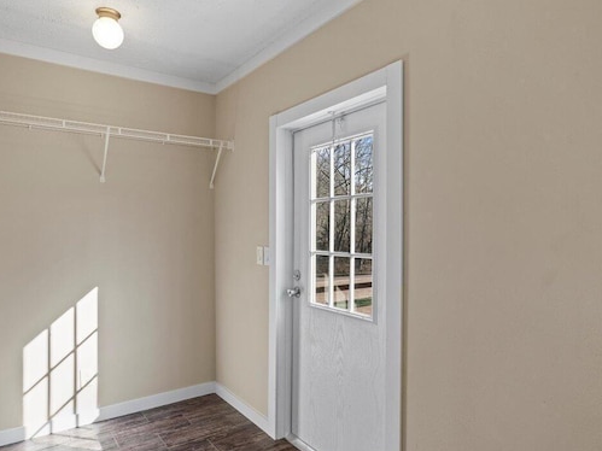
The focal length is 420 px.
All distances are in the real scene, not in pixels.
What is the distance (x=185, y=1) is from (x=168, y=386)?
2.53 m

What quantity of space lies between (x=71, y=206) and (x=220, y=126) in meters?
1.21

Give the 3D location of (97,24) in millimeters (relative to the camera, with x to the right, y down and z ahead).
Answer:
(-1010, -992, 2093)

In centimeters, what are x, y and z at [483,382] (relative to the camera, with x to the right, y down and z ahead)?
(63, 55, 146)

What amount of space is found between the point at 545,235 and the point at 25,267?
275 cm

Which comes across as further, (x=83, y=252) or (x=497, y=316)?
(x=83, y=252)

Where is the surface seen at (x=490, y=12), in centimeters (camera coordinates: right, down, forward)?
(64, -72, 147)

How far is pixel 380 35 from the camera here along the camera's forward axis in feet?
6.14

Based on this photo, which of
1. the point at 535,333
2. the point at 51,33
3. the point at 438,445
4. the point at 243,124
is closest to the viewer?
the point at 535,333

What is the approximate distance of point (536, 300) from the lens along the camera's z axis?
1326 millimetres

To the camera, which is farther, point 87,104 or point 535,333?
point 87,104

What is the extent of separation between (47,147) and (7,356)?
1.30 metres

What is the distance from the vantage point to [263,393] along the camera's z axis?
2698mm

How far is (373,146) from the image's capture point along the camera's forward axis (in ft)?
6.64

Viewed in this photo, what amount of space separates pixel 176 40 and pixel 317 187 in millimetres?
1235

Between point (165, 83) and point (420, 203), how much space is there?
2238 millimetres

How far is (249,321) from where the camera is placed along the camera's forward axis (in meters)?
2.86

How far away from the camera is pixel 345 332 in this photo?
2.17 meters

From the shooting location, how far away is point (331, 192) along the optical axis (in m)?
2.29

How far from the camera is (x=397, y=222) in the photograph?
1.75 m

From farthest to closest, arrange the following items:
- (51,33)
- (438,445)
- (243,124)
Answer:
(243,124) > (51,33) > (438,445)

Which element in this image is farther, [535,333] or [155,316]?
[155,316]

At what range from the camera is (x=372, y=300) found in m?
2.03
